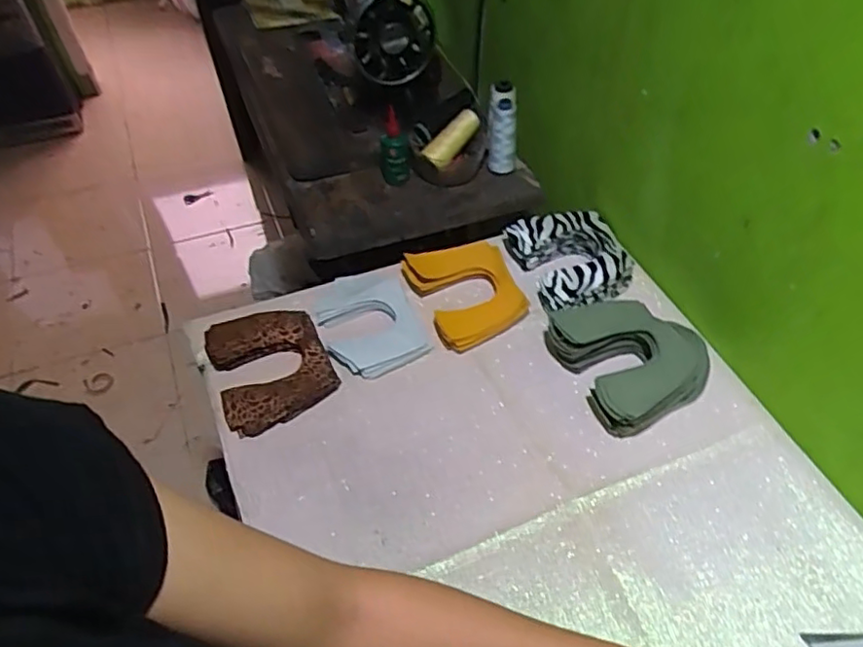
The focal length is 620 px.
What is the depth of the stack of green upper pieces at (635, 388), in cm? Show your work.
Opposite edges: (553, 311), (641, 432)
Real size: about 18.2 cm
Apparent size = sqrt((641 - 553)^2 + (432 - 311)^2) = 150 px
Depth = focal length * real size / apparent size = 620 * 18.2 / 150 = 75.2 cm
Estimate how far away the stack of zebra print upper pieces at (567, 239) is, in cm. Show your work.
Opposite edges: (512, 258), (632, 258)
Real size: about 16.5 cm
Apparent size = 632 - 512 = 120 px
Depth = focal length * real size / apparent size = 620 * 16.5 / 120 = 85.2 cm
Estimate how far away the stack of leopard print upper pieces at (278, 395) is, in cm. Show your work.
Opposite edges: (222, 407), (337, 373)
Real size: about 14.6 cm
Apparent size = sqrt((337 - 222)^2 + (407 - 373)^2) = 120 px
Depth = focal length * real size / apparent size = 620 * 14.6 / 120 = 75.4 cm
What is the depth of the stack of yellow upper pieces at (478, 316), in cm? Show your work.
Opposite edges: (407, 254), (463, 352)
Real size: about 15.1 cm
Apparent size = sqrt((463 - 407)^2 + (352 - 254)^2) = 113 px
Depth = focal length * real size / apparent size = 620 * 15.1 / 113 = 82.8 cm
